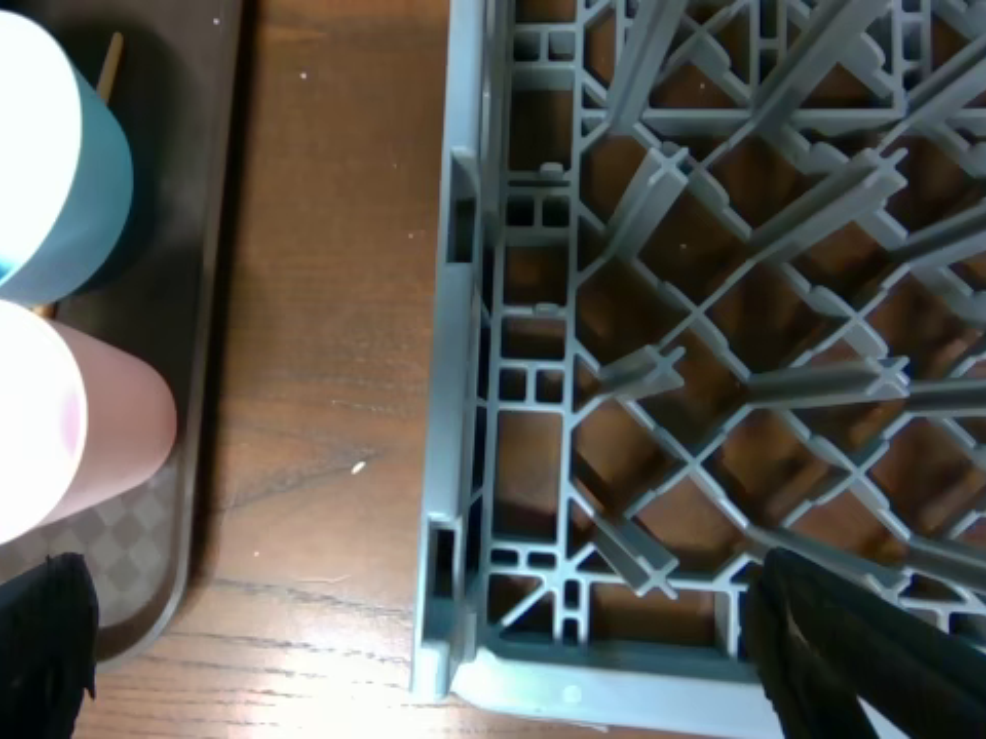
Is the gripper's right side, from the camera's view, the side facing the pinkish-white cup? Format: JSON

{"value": "no"}

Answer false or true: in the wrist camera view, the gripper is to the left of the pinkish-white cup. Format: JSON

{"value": "false"}

